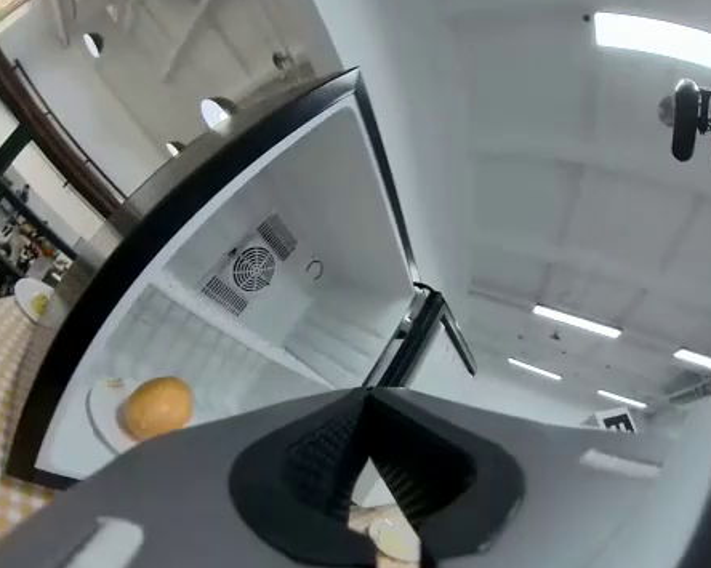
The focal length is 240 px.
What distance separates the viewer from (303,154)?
0.907 feet

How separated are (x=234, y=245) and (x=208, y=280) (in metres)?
0.067

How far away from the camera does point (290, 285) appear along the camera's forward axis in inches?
18.76

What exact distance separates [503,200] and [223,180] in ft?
10.203

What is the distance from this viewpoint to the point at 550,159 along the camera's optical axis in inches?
70.97

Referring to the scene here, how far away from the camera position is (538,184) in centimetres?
207.0

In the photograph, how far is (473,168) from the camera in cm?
240.7

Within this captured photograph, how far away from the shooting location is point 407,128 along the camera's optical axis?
4.764ft

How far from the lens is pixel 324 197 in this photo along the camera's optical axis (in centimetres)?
33.8

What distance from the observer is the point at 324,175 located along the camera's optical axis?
0.971 feet

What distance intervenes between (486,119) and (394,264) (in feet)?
8.098

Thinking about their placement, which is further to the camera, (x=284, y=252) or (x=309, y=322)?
(x=309, y=322)

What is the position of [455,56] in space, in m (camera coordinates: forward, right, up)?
(1.526, 0.857, 2.022)

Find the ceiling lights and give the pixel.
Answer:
(663, 32)

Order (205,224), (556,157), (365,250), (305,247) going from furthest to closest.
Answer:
(556,157)
(305,247)
(365,250)
(205,224)

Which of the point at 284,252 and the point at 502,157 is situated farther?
the point at 502,157

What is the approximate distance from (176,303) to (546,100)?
275.7 centimetres

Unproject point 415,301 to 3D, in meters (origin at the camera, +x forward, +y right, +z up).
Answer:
(0.460, 0.116, -0.035)
